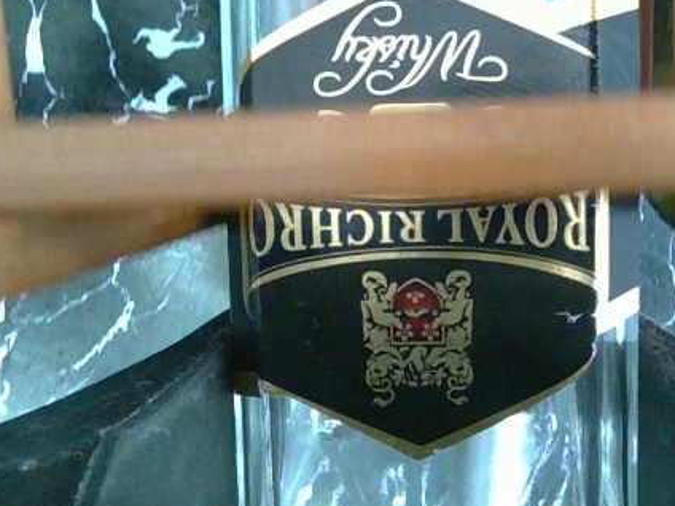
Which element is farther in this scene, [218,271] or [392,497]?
[218,271]

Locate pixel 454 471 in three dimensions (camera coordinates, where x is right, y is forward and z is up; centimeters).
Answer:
(1.7, 9.9, -3.2)

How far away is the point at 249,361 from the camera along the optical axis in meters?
0.109

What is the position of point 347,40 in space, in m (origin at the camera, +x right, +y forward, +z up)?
(0.002, 0.098, 0.030)

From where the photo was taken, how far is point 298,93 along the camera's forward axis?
0.330 ft

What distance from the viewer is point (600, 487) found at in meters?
0.101

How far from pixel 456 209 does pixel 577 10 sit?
3.3cm

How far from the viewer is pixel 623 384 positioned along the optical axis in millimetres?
100

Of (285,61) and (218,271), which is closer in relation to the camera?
(285,61)

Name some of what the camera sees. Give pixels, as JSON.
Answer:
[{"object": "clear wine bottle", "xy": [425, 322]}]

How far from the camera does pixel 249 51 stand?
10.3 centimetres

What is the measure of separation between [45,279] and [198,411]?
28 mm

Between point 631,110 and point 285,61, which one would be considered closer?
point 631,110

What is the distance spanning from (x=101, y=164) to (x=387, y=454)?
0.057 metres

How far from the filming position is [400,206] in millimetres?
96

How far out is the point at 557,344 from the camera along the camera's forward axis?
0.095m

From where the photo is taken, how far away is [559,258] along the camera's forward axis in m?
0.095
